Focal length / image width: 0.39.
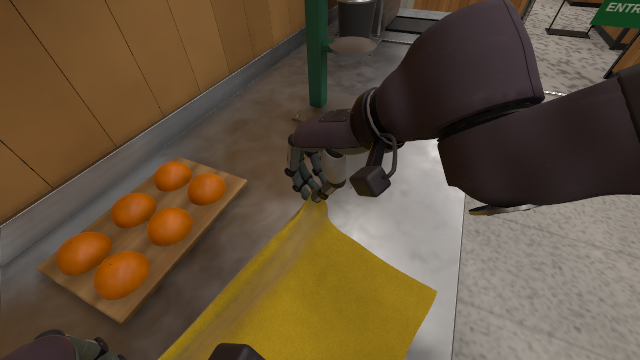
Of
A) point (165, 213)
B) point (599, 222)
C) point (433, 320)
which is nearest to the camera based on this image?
point (433, 320)

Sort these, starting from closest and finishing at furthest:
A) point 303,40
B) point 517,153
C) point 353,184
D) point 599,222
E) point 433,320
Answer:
1. point 517,153
2. point 353,184
3. point 433,320
4. point 303,40
5. point 599,222

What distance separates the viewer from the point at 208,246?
455 millimetres

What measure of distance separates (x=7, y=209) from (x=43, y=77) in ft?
0.73

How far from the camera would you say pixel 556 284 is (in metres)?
1.29

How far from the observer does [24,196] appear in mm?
444

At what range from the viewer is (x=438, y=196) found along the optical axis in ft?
1.72

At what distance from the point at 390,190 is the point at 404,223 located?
0.08 m

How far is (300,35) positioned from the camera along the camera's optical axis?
3.590 feet

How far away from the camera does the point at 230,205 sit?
0.52 meters

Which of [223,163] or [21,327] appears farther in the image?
[223,163]

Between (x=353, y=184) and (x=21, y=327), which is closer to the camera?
(x=353, y=184)

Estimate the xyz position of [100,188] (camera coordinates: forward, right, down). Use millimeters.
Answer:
(541, -452, 18)

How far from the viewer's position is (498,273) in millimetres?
1334

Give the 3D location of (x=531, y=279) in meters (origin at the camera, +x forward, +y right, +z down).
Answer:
(1.309, 1.054, 0.496)

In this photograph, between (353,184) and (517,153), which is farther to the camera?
(353,184)

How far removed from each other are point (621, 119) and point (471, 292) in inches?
55.94

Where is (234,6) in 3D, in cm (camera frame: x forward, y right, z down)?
(74.4, -24.2, -49.2)

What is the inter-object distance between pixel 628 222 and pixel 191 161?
2.31 metres

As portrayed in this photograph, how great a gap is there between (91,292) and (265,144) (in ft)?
1.37

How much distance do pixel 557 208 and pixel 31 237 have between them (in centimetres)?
227.7

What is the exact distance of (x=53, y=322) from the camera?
374 millimetres

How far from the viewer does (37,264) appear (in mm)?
437
